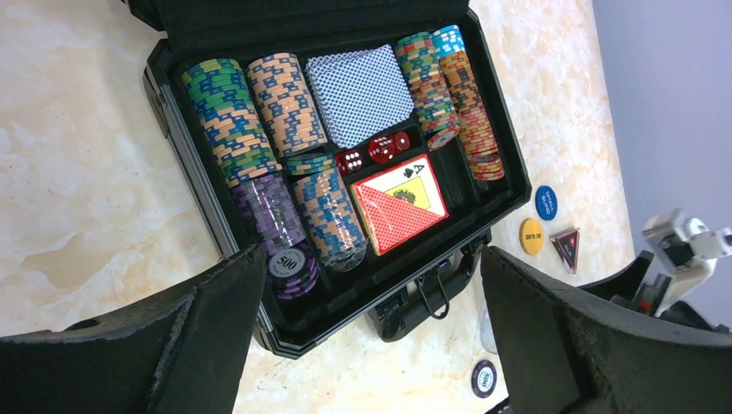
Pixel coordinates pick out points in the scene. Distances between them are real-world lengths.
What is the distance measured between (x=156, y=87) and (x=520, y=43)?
1.568 feet

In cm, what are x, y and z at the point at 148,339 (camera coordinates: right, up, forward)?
(-4.3, -2.6, 7.2)

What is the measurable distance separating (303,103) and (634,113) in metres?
0.674

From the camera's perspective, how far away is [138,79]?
25.1cm

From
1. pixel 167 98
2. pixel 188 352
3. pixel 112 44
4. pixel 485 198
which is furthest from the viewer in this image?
pixel 485 198

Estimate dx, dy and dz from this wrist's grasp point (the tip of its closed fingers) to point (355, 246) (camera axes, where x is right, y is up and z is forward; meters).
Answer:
(-0.013, -0.010, 0.133)

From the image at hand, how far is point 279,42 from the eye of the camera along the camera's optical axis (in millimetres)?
266

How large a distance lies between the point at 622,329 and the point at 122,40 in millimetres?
310

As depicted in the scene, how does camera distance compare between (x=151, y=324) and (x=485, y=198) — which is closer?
(x=151, y=324)

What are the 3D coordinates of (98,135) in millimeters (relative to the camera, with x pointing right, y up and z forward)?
(-174, 45, 235)

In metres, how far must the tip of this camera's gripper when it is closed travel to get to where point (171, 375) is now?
0.084

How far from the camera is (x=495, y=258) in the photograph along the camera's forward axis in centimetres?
13.3

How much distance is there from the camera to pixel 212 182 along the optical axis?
22.7cm

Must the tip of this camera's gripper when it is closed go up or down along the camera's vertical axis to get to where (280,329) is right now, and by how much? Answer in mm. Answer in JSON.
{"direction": "down", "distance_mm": 64}

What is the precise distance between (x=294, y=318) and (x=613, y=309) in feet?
0.701

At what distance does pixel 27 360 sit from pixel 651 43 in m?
0.872

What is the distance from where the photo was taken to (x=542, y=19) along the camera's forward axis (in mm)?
561

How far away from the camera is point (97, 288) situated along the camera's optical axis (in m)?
0.228

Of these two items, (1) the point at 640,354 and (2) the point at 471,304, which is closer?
(1) the point at 640,354

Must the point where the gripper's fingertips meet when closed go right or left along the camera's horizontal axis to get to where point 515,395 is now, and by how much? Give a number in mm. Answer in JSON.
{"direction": "right", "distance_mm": 44}

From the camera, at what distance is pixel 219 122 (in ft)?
0.778

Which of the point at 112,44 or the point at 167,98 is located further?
the point at 112,44

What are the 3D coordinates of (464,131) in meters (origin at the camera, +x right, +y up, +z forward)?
(0.095, 0.078, 0.383)

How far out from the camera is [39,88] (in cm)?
22.1

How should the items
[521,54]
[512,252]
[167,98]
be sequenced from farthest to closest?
[521,54] → [512,252] → [167,98]

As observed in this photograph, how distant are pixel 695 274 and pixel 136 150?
1.330 feet

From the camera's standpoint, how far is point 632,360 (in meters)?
0.062
